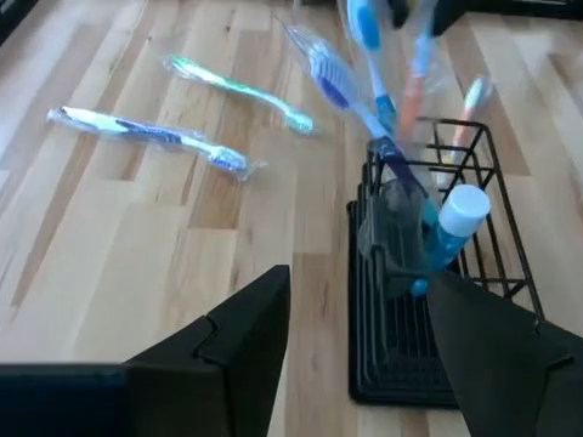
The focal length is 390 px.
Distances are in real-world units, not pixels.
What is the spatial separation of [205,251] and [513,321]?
25.5 centimetres

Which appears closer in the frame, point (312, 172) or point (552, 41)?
point (312, 172)

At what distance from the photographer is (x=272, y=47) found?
46.2 centimetres

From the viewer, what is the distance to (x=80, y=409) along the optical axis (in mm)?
37

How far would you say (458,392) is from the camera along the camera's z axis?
8.4cm

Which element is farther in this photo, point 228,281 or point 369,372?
point 228,281

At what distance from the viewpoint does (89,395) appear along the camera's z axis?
36mm

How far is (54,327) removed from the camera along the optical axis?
10.54 inches

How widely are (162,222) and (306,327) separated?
14.0 centimetres

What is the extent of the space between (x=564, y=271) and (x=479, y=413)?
11.01 inches

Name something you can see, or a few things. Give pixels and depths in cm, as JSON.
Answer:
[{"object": "white cap", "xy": [453, 223], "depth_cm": 20.4}]

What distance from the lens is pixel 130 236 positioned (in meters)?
0.309

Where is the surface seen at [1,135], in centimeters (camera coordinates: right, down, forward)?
(-25.3, -7.3, 37.0)

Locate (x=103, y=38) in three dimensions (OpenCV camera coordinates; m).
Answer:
(-0.209, -0.202, 0.462)

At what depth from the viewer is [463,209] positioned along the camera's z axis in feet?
0.648

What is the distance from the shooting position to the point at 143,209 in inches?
12.77

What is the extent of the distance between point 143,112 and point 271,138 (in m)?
0.127

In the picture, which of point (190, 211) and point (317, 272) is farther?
point (190, 211)
